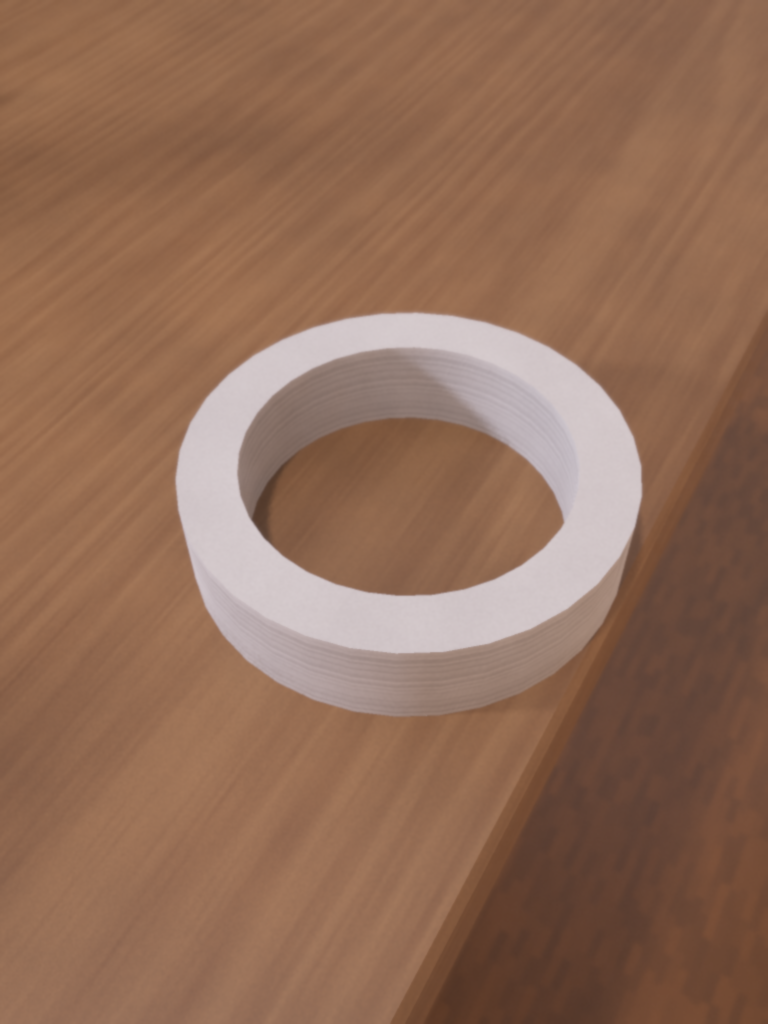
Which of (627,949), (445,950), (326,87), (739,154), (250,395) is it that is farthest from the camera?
(627,949)

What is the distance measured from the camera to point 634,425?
267 mm

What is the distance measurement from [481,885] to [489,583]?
5.8 centimetres

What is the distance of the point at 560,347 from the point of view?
0.944 feet

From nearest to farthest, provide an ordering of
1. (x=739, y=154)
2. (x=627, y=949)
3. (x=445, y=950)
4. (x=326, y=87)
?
(x=445, y=950), (x=739, y=154), (x=326, y=87), (x=627, y=949)

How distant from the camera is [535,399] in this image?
243mm

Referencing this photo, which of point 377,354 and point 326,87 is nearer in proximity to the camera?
point 377,354

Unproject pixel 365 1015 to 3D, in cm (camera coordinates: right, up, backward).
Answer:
(-0.3, -8.6, -17.4)

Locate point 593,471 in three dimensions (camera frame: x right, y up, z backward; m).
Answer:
(0.046, 0.009, -0.224)

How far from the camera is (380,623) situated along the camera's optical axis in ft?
0.650

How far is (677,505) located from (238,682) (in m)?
0.120

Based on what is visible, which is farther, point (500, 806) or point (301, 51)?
point (301, 51)

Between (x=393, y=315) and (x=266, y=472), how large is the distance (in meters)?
0.052

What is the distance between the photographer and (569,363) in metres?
0.247

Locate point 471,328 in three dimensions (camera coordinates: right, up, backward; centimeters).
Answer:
(2.2, 4.6, -25.6)

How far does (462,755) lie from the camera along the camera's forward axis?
206 mm

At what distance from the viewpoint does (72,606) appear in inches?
9.10

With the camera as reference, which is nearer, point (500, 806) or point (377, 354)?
point (500, 806)

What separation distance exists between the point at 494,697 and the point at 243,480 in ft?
0.249

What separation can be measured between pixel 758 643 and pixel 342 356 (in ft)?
3.731

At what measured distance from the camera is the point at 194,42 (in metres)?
0.415

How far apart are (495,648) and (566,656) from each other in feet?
0.088

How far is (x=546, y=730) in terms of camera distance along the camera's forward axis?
20.9 cm
